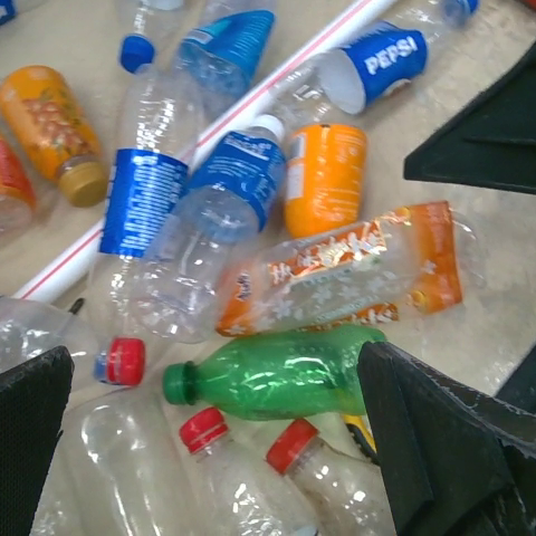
[request] If the robot shifts sideways to the camera's left, does it go away from or toward the blue cap at column 137, row 50?
[reply] toward
[request] Which half of the photo should I crop off to remove the blue cap at column 137, row 50, right or left?
[reply] left
[request] If the camera image is displayed rotated a half-turn, which side, right or left, would the green bottle at column 278, row 374 be on relative to the green cap at column 176, row 376?
[reply] left
[request] Is nudging the green cap at column 176, row 376 to the right in the camera frame the way to close the gap between it and the gripper?
[reply] yes
